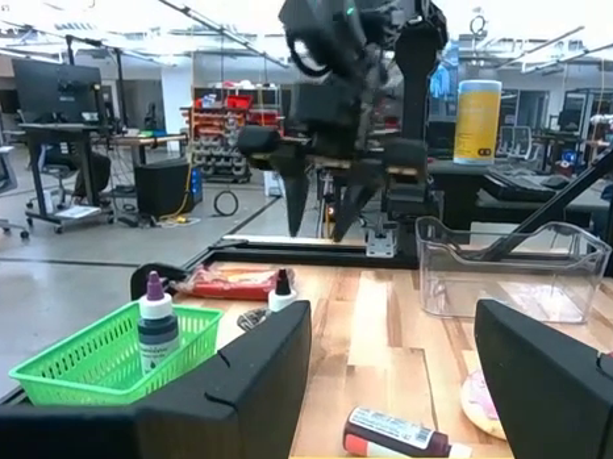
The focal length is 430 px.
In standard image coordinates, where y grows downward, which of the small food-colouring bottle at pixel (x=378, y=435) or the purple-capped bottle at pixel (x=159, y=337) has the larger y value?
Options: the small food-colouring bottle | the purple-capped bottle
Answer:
the small food-colouring bottle
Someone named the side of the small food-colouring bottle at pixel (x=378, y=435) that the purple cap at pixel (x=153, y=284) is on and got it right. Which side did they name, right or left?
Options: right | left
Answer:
left
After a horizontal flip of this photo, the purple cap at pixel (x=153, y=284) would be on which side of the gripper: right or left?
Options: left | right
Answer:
right
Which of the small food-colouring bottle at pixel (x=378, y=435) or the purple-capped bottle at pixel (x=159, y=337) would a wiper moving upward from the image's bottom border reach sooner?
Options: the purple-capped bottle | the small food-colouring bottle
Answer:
the small food-colouring bottle
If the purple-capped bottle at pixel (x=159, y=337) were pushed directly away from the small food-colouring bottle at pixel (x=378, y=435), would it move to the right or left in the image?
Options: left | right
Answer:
left
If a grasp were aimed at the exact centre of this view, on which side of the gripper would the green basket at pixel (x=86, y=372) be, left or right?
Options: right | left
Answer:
left
